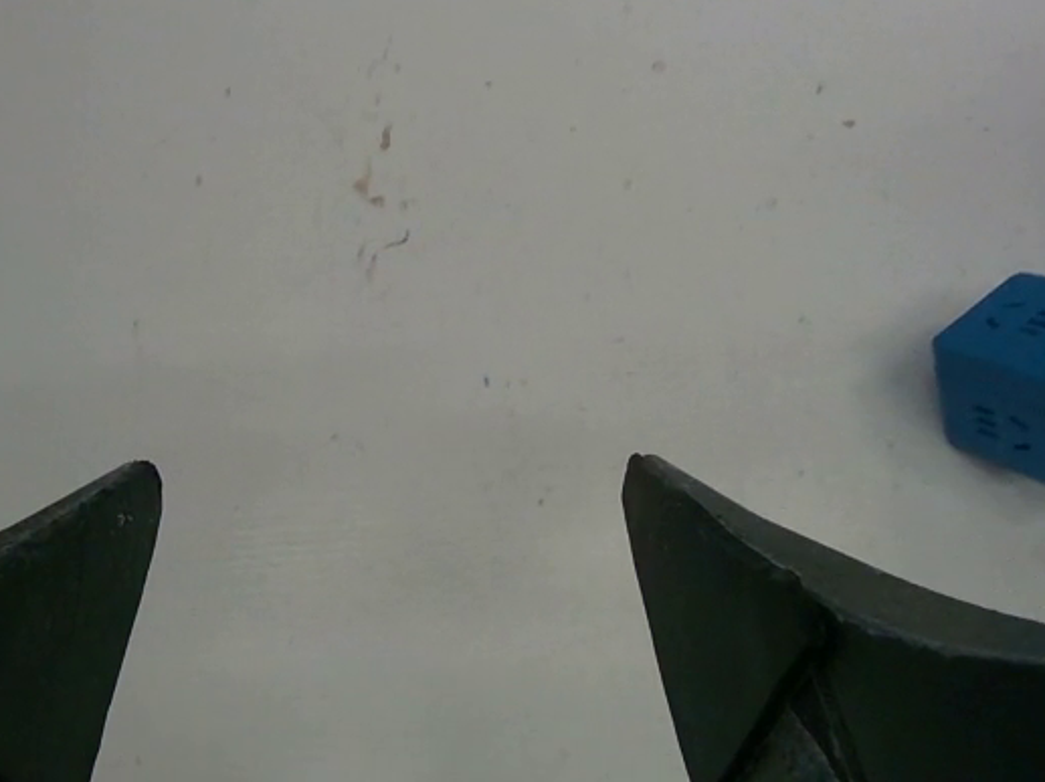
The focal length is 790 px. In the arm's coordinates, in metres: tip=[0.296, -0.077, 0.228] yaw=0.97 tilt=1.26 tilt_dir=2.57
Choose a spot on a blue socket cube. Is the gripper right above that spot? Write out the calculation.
Blue socket cube: at (1001, 354)
Where the gripper would land: (453, 596)
Offset right in the picture ≈ 0.222 m
Offset up in the picture ≈ 0.082 m
Picture right, in the arm's axes = (cos(yaw), sin(yaw)) = (cos(0.97), sin(0.97)) = (0.565, 0.825)
Picture up, in the arm's axes = (-sin(yaw), cos(yaw)) = (-0.825, 0.565)
Move = offset right × picture right + offset up × picture up = 0.222 × (0.565, 0.825) + 0.082 × (-0.825, 0.565) = (0.058, 0.229) m
Target = tip + move = (0.296, -0.077) + (0.058, 0.229) = (0.354, 0.152) m
Distance to move = √(0.058² + 0.229²) = 0.236 m
Lined up (within 0.02 m)? 0.236 ≥ 0.02, so no
